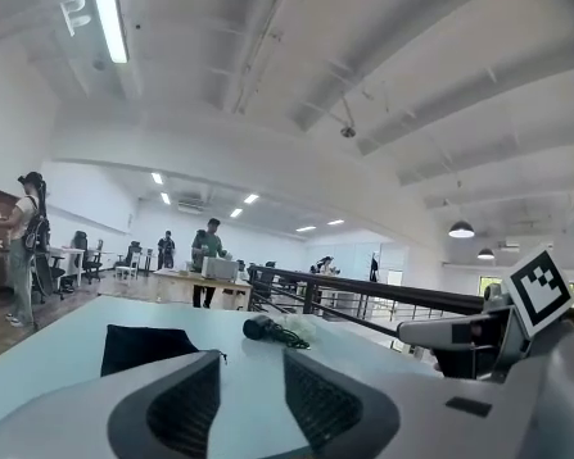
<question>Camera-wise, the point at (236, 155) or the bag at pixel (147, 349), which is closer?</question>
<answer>the bag at pixel (147, 349)</answer>
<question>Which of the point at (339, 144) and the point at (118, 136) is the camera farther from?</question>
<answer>the point at (339, 144)</answer>
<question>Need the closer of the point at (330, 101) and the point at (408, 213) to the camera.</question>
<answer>the point at (330, 101)</answer>
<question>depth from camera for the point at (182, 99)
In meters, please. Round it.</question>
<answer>2.5 meters</answer>
